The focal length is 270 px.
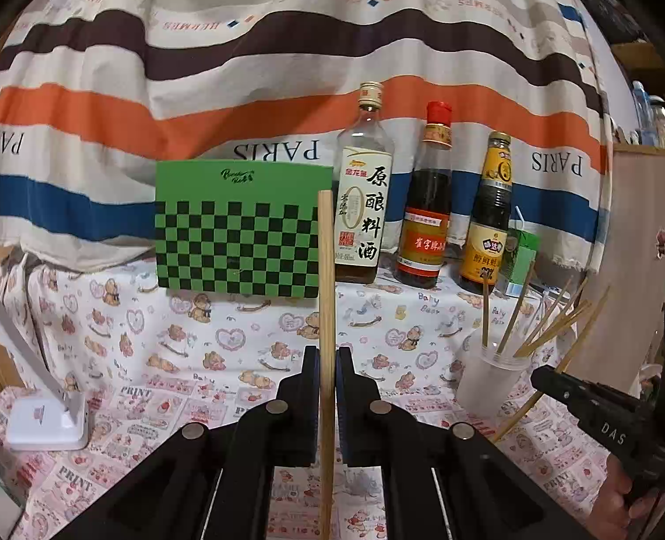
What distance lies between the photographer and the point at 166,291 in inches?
10.50

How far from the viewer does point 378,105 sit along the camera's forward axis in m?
0.284

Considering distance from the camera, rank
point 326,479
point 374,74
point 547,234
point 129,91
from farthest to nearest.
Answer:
point 547,234 > point 374,74 > point 129,91 > point 326,479

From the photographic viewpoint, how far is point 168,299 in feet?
0.885

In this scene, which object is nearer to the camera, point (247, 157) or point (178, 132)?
point (178, 132)

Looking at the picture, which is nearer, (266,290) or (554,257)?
(266,290)

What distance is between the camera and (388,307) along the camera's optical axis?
318 mm

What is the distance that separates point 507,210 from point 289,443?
15.63 inches

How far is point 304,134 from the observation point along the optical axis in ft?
1.182

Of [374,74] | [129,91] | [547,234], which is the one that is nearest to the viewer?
[129,91]

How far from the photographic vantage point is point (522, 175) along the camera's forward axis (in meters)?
0.367

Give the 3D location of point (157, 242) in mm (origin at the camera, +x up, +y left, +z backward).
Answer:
(30, 175, -232)

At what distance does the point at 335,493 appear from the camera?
0.186 meters

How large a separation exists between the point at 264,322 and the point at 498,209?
0.346 metres

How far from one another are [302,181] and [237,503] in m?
0.239

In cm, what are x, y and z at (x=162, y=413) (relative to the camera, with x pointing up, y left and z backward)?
(-16.6, 19.8, -23.8)

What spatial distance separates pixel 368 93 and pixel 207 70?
19.9 cm

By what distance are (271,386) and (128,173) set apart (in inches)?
13.28

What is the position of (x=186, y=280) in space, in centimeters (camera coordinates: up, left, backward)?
(-1.0, 15.0, -25.0)

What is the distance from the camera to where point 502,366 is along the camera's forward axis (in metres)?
0.272

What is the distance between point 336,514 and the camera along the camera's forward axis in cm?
16.2

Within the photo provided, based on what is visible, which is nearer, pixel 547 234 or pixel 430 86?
pixel 430 86

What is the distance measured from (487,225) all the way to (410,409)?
27.4cm
